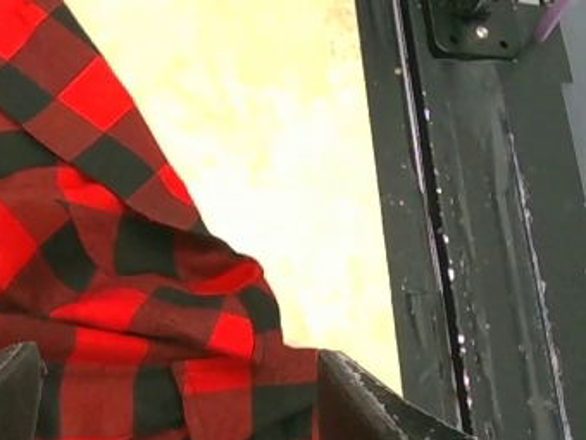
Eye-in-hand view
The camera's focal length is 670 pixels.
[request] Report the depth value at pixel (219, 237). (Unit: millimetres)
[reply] 405 millimetres
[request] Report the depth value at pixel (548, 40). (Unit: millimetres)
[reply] 535 millimetres
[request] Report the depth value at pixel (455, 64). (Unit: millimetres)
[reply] 504 millimetres
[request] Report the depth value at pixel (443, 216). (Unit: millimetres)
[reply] 458 millimetres
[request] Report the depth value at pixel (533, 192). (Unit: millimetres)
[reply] 483 millimetres
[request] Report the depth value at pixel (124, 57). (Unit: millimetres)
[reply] 425 millimetres
